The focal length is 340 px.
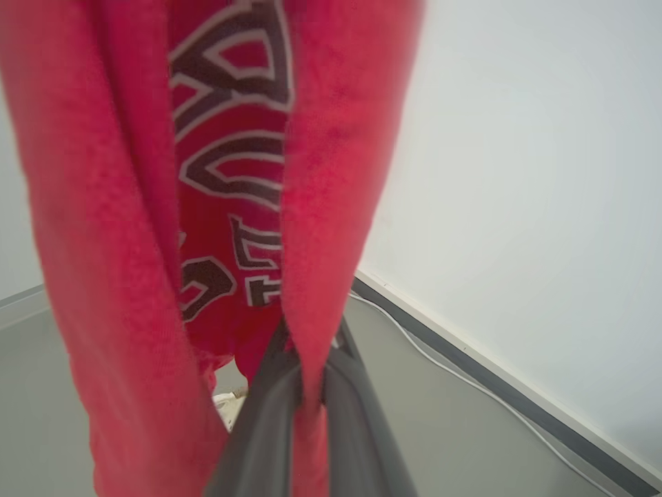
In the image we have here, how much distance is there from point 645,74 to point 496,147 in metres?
0.18

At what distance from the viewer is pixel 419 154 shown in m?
0.64

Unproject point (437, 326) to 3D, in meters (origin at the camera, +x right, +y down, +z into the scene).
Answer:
(0.224, 0.167, 0.733)

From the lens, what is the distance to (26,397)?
535 mm

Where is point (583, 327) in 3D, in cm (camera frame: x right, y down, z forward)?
(38.7, 12.2, 53.7)

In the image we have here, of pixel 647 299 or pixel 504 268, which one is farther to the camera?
pixel 504 268

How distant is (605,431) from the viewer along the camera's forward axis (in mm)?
560

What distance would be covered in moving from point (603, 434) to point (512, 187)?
0.44 m

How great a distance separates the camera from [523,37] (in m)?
0.47

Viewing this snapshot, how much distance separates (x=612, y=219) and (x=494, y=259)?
6.79 inches

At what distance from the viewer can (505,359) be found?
650 mm

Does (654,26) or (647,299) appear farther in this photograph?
(647,299)

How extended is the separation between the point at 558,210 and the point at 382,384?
0.43 m

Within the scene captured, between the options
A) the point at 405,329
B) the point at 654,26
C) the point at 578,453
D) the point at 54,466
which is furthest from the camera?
the point at 405,329

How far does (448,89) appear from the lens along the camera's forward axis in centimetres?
56.3

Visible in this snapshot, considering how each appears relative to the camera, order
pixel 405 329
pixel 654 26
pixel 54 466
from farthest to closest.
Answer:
pixel 405 329, pixel 54 466, pixel 654 26

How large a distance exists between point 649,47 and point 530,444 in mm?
629

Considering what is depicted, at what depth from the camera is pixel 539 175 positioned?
51.3 centimetres

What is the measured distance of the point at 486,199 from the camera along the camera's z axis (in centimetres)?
57.8

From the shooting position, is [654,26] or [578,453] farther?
[578,453]

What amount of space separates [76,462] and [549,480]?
2.571ft

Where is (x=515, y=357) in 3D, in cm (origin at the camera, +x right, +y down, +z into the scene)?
(33.7, 20.0, 63.4)

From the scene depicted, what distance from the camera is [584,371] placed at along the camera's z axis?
21.85 inches
